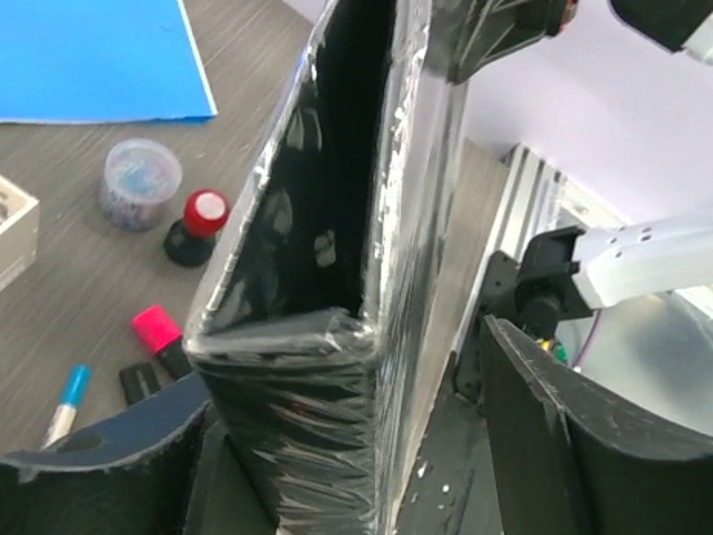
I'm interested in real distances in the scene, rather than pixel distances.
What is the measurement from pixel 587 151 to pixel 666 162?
104 millimetres

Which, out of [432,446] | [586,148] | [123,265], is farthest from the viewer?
[586,148]

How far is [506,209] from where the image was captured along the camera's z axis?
2.536 feet

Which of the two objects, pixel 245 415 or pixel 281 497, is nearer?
pixel 245 415

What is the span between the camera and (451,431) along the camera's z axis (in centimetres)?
58.4

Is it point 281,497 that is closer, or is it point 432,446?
point 281,497

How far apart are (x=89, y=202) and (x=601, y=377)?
580 millimetres

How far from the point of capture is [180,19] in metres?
0.65

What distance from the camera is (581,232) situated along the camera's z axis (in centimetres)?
55.7

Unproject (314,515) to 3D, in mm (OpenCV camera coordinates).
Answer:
(-7, 45, 111)

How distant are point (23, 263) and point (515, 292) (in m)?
0.42

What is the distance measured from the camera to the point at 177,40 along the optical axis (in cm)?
63.7

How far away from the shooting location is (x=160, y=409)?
0.09 m

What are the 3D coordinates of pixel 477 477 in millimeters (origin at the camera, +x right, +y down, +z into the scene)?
(115, 198, 570)

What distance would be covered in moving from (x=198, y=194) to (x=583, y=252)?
0.34 metres

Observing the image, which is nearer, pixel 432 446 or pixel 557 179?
pixel 432 446

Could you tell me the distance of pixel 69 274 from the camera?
1.612 ft

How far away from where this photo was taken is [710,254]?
1.494 feet

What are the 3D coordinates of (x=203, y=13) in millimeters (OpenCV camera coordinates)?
(-173, -288, 684)

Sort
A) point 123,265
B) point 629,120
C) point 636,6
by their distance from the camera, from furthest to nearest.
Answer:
point 629,120 → point 123,265 → point 636,6

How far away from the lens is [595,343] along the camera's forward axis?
2.386 feet

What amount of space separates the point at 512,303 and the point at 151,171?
359mm

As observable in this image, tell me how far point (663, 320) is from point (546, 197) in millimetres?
235
